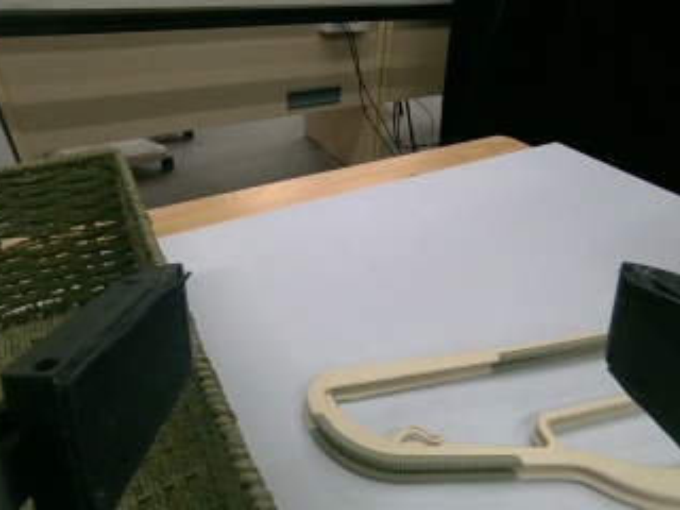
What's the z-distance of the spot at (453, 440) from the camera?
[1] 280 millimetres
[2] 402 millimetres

[1] 280 millimetres

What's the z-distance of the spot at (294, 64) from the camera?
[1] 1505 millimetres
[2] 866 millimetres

[1] 1505 millimetres

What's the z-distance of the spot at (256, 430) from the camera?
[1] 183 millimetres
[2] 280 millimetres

[2] 280 millimetres

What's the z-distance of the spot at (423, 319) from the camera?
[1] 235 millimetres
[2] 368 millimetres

[2] 368 millimetres

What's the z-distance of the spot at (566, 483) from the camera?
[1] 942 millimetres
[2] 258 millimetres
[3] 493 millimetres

[2] 258 millimetres

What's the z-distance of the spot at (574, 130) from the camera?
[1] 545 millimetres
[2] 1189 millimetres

[2] 1189 millimetres

